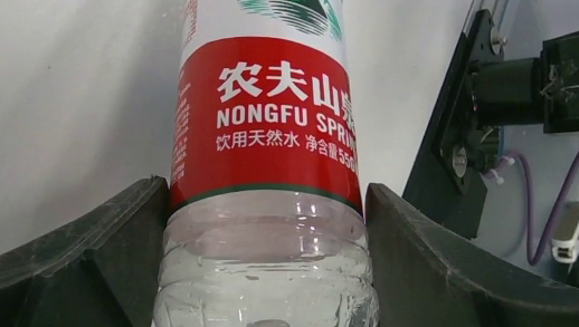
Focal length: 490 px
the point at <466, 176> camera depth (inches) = 18.1
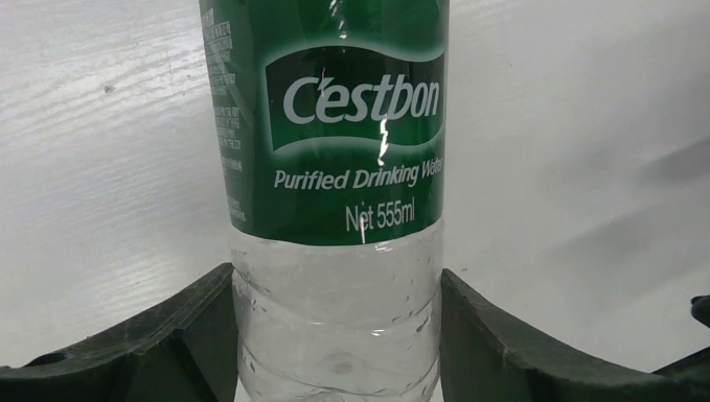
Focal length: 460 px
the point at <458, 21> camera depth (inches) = 9.9
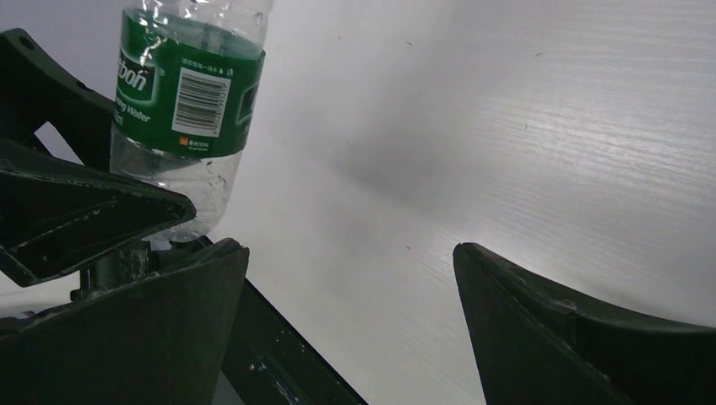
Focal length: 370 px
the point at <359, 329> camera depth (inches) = 12.9
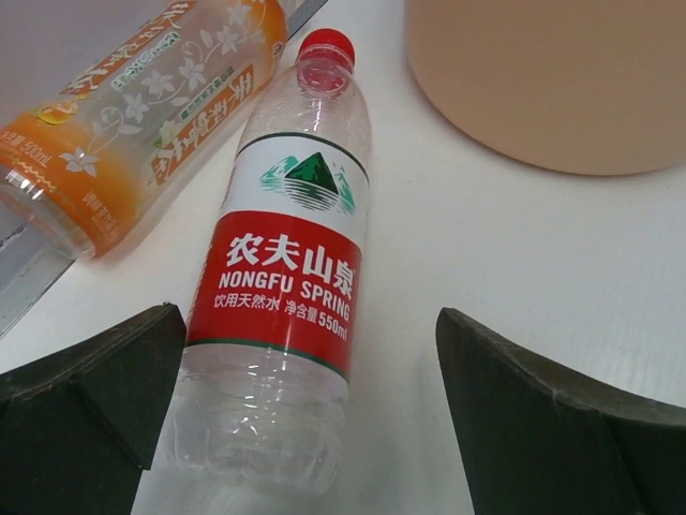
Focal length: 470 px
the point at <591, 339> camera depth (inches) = 8.4
